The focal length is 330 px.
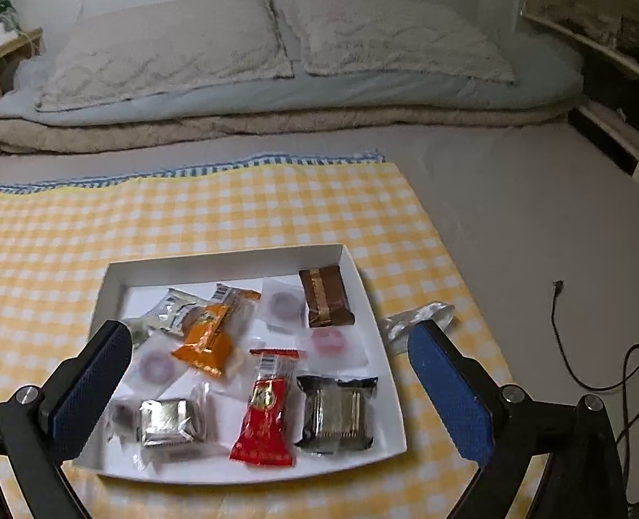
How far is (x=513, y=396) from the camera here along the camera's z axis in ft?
0.245

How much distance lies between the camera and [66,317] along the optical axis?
0.360 m

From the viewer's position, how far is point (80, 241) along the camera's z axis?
0.451 meters

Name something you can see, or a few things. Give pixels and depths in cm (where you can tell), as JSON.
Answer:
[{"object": "yellow checked cloth", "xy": [20, 250], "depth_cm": 41.1}, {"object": "red packet", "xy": [267, 413], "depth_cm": 29.5}, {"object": "brown bar", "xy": [325, 296], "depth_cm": 41.7}, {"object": "black cable", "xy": [590, 388]}, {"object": "orange packet", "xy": [210, 337], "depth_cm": 33.8}, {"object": "white shallow box", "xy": [393, 418], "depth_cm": 29.7}]

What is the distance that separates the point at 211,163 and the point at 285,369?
17.80 inches

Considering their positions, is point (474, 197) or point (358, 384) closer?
point (358, 384)

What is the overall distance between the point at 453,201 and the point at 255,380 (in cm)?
49.2

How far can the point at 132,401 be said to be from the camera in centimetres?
29.8

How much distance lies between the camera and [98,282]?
40.6cm

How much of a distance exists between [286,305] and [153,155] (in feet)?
1.705

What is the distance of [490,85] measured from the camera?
2.640 ft

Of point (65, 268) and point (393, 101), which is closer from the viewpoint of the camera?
point (65, 268)

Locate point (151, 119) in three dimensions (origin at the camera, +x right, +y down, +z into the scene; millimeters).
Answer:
(-397, -336, 673)

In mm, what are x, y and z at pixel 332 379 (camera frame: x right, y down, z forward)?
(17, 126, 336)

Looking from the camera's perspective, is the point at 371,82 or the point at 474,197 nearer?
the point at 474,197

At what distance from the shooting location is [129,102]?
0.651m

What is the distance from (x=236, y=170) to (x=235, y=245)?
7.40 inches

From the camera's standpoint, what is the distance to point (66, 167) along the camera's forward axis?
1.993 ft
